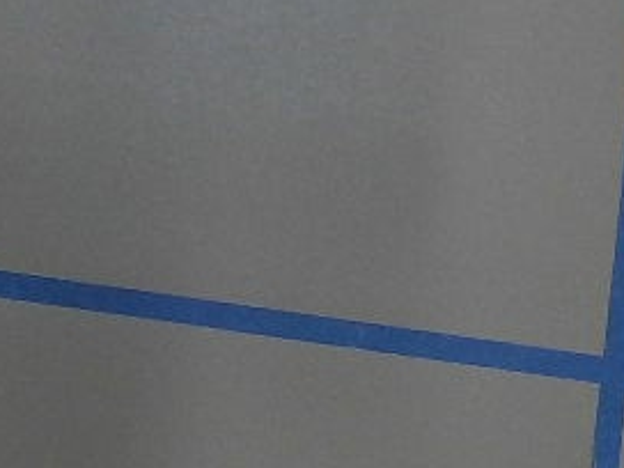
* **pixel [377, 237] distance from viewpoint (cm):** 38.8
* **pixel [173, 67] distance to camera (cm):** 38.6
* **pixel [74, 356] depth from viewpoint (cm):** 37.1
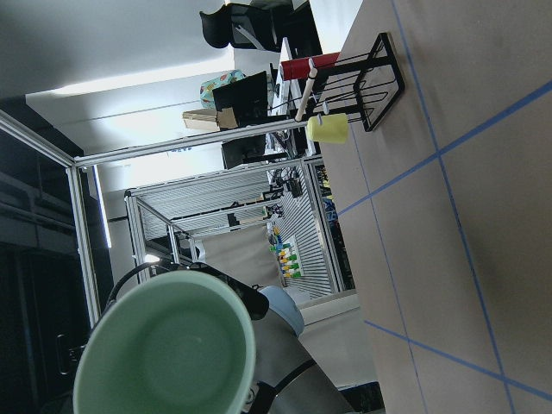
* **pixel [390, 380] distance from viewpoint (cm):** 129.0
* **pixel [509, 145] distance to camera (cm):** 54.0
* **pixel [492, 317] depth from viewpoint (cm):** 66.6
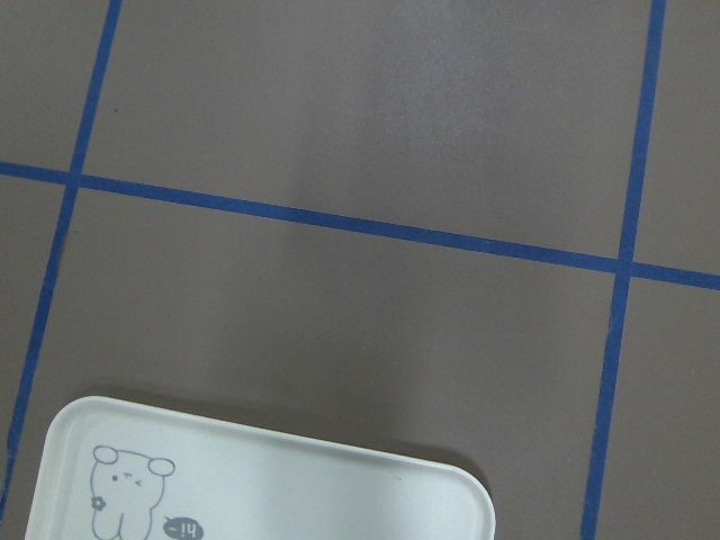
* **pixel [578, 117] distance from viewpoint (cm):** 37.2
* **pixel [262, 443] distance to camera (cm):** 36.2
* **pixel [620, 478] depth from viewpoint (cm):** 34.9
